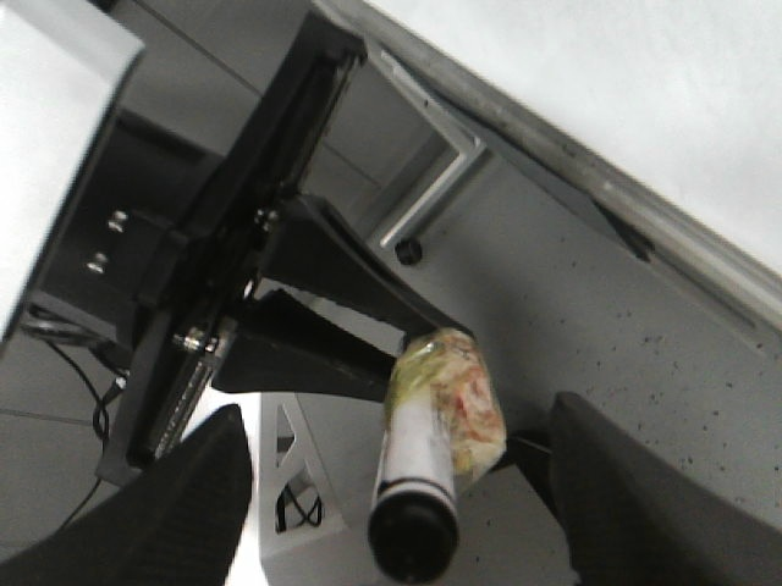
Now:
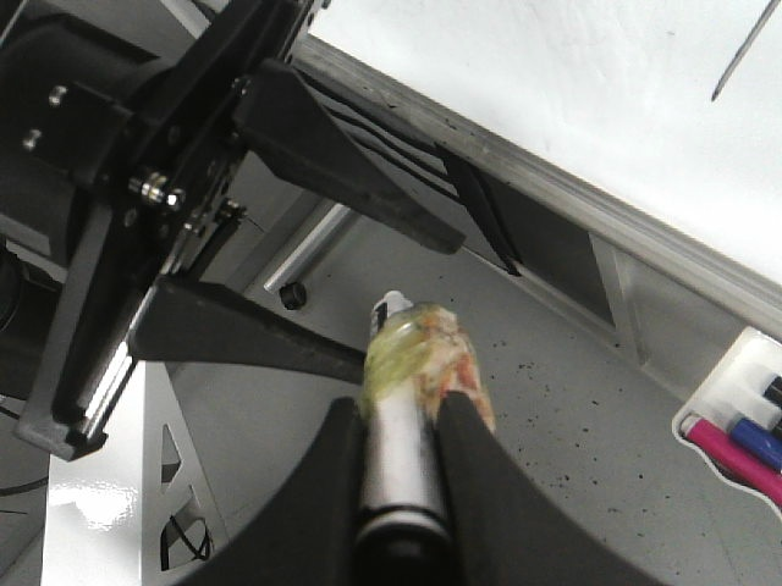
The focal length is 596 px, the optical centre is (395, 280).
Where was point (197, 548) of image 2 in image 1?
[307, 512]
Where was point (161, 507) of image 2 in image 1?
[277, 478]
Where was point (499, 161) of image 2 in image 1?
[622, 201]
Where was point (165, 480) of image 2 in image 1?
[280, 453]
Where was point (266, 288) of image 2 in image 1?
[383, 245]
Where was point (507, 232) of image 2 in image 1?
hidden
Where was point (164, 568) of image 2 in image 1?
[281, 529]
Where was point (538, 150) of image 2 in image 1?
[670, 196]
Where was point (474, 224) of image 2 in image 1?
[599, 211]
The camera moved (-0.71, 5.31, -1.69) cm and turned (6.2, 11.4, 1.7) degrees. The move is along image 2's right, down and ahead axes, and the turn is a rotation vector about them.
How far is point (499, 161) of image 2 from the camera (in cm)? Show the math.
Match in image 1: (622, 201)
Lens distortion: small
With the camera's turn undone = (622, 201) rotated by (-6.2, -11.4, -1.7) degrees = (491, 264)
Disparity in y = 264 - 161 = 103 px
Pixels from centre = 264 - 280 = -16 px
Depth = (focal length · move down - pixels from centre · move ahead) / disparity = (596 · 5.31 - (-16) · (-1.69)) / 103 = (3164.76 - 27.04) / 103 = 3137.72 / 103 = 30.5 cm
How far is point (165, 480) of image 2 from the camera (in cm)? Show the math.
Match in image 1: (280, 453)
Lens distortion: small
With the camera's turn undone = (280, 453) rotated by (-6.2, -11.4, -1.7) degrees = (150, 545)
Disparity in y = 545 - 480 = 65 px
Pixels from centre = 545 - 280 = 265 px
Depth = (focal length · move down - pixels from centre · move ahead) / disparity = (596 · 5.31 - 265 · (-1.69)) / 65 = (3164.76 - (-447.85)) / 65 = 3612.61 / 65 = 55.6 cm
